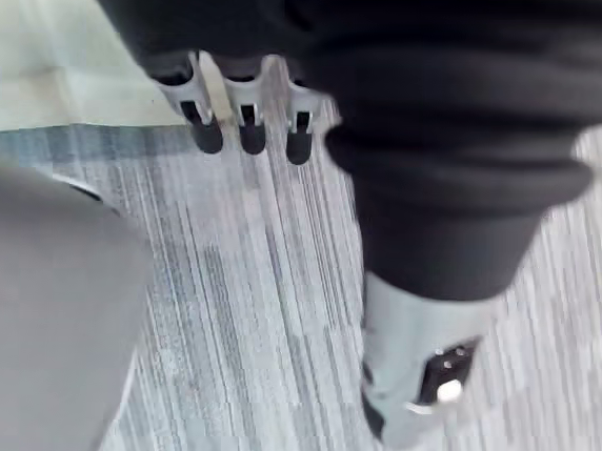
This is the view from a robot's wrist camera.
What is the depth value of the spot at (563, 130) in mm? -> Judging by eye, the spot at (563, 130) is 73 mm from the camera.
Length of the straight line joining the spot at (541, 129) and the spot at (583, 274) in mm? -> A straight line from the spot at (541, 129) to the spot at (583, 274) would be 1153 mm long.
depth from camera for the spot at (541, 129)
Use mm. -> The spot at (541, 129) lies at roughly 73 mm from the camera.
